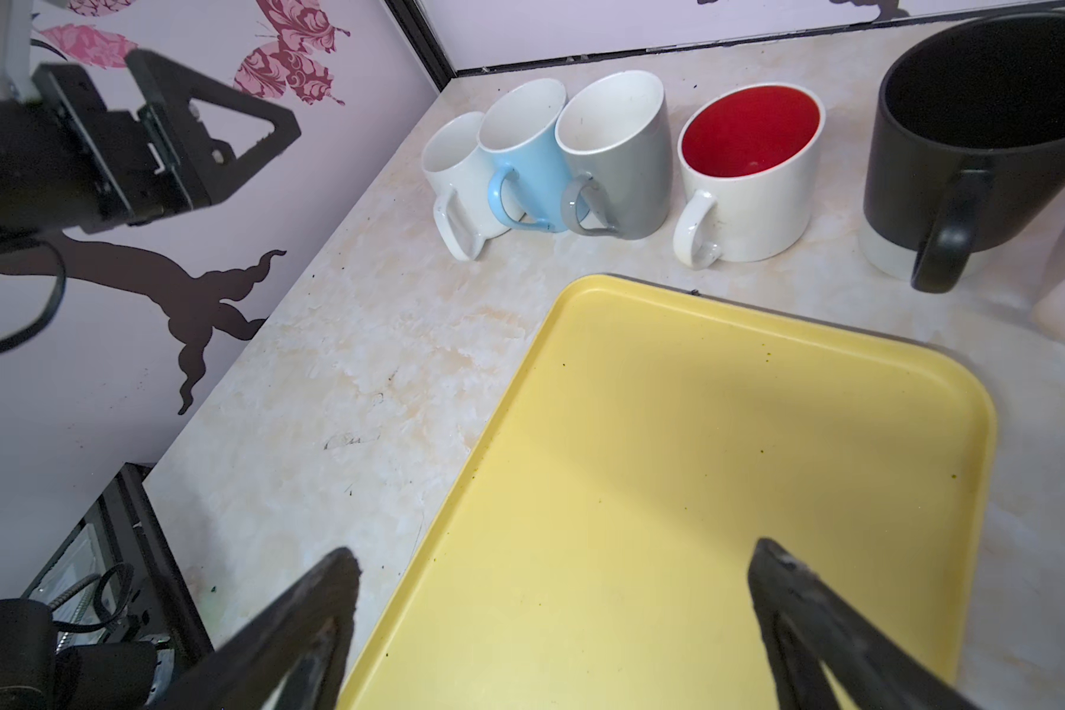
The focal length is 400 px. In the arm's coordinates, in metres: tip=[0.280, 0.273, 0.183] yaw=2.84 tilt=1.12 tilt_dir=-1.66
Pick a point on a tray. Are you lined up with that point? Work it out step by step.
Tray: at (738, 430)
Where the gripper would land, going straight down: (668, 604)
Offset right in the image ≈ 0.059 m
Offset up in the image ≈ 0.084 m
Image right, in the arm's axes = (cos(yaw), sin(yaw)) = (cos(2.84), sin(2.84)) = (-0.955, 0.297)
Image up, in the arm's axes = (-sin(yaw), cos(yaw)) = (-0.297, -0.955)
Move = offset right · image right + offset up · image up = 0.059 · (-0.955, 0.297) + 0.084 · (-0.297, -0.955) = (-0.081, -0.063) m
New position = tip + move = (0.280, 0.273) + (-0.081, -0.063) = (0.199, 0.210) m
Length of the move = √((-0.081)² + (-0.063)²) = 0.103 m
Lined up (within 0.02 m)? 0.103 ≥ 0.02, so no
